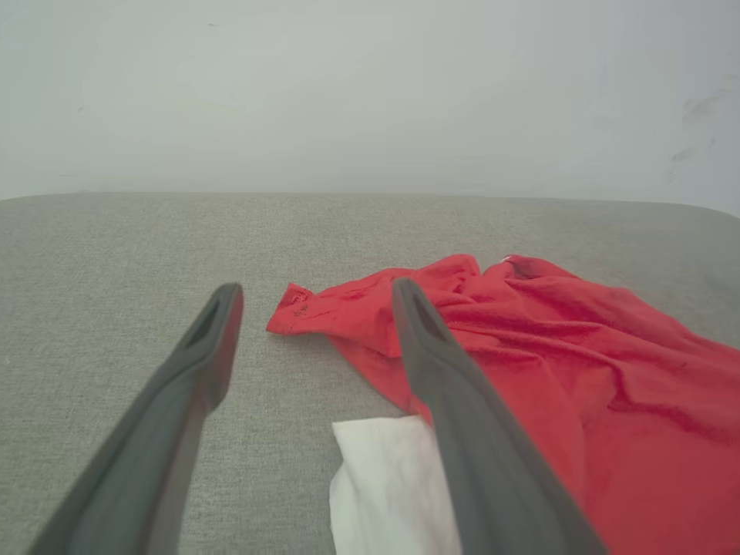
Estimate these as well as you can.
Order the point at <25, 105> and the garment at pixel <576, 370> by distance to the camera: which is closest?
Out of the point at <25, 105> and the garment at pixel <576, 370>, closest to the camera is the garment at pixel <576, 370>.
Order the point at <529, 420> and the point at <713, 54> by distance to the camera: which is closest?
Out of the point at <529, 420> and the point at <713, 54>, closest to the camera is the point at <529, 420>.
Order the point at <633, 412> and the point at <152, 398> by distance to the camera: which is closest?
Out of the point at <633, 412> and the point at <152, 398>, closest to the camera is the point at <152, 398>.
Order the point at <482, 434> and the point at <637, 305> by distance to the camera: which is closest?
Out of the point at <482, 434> and the point at <637, 305>, closest to the camera is the point at <482, 434>.
